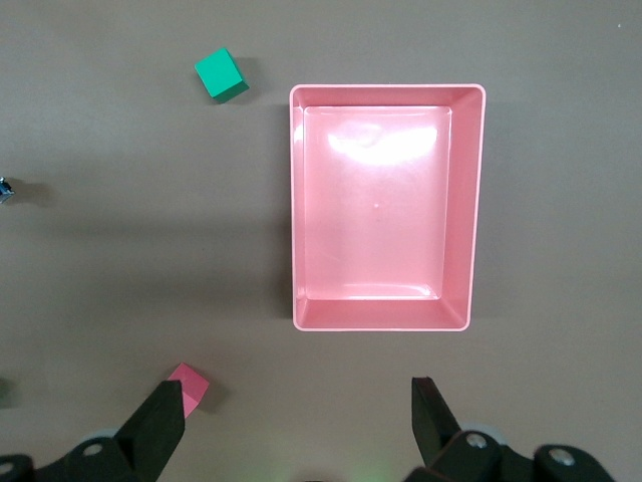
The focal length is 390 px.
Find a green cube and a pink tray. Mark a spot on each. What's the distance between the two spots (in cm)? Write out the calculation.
Green cube: at (219, 75), depth ≈ 51.9 cm
Pink tray: at (470, 200), depth ≈ 51.4 cm
Gap in the image plane ≈ 37.6 cm
Depth gap = 51.9 − 51.4 = 0.5 cm
Total distance = √(gap in the image plane² + depth gap²) = √(37.6² + 0.5²) = 37.6 cm
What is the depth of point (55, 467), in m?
0.104
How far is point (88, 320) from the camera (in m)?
0.647
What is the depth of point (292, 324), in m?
0.639
